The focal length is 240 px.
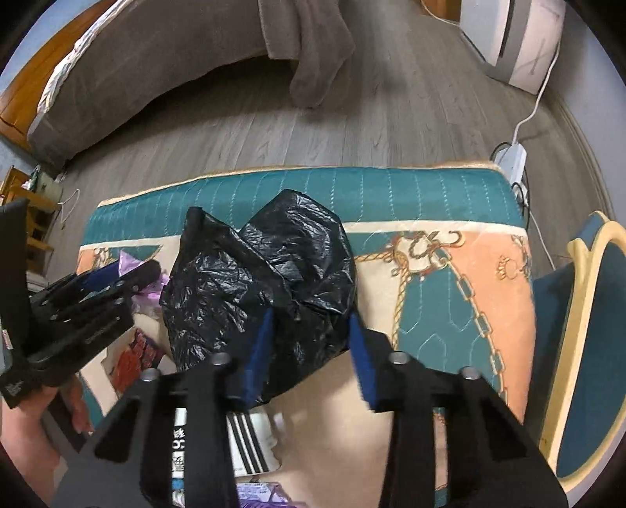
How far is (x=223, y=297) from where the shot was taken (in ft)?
0.378

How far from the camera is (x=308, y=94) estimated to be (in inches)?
19.08

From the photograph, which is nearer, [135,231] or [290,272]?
[290,272]

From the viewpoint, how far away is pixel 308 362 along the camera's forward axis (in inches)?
4.25

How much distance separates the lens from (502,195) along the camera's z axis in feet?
0.450

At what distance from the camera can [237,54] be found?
0.394m

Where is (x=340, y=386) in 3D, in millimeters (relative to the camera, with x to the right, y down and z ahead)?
(19, 82, 134)

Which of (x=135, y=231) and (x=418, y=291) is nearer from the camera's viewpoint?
(x=418, y=291)

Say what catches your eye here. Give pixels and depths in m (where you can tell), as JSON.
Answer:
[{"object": "power strip", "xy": [509, 156]}, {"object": "crumpled black plastic bag", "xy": [270, 274], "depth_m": 0.113}, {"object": "white tissue pack", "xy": [247, 438], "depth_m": 0.112}, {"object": "yellow-rimmed teal trash bin", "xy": [587, 344]}, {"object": "grey cover", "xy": [157, 51]}]

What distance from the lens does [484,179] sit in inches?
5.59

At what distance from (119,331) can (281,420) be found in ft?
0.393

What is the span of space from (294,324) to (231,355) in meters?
0.037

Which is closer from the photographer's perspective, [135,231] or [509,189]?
[509,189]

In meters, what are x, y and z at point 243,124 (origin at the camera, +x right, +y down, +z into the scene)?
(-0.170, -0.340, 0.538)

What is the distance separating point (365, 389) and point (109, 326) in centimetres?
13.9

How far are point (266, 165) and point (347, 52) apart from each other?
1.315ft

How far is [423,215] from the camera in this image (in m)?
0.142

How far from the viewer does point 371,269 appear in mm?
146
